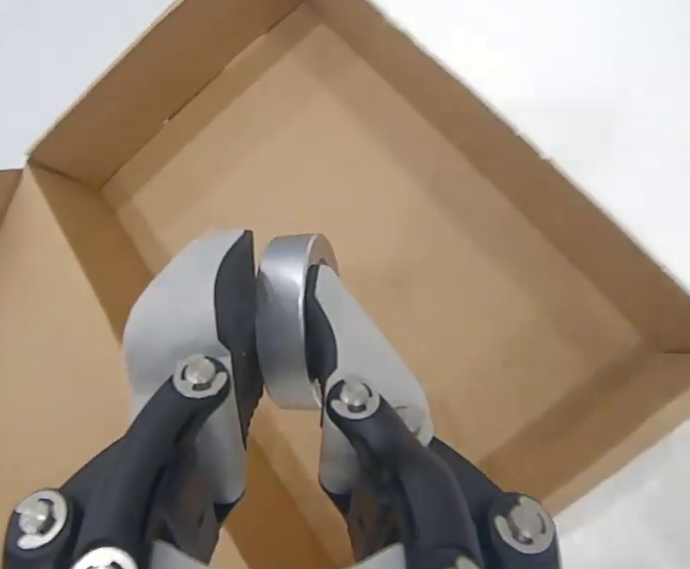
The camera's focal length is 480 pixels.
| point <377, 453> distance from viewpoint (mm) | 84 |
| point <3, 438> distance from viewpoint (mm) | 312 |
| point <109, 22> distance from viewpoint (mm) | 1105 |
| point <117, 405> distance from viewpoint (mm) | 254 |
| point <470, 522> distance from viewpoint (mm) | 75 |
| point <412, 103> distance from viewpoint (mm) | 288 |
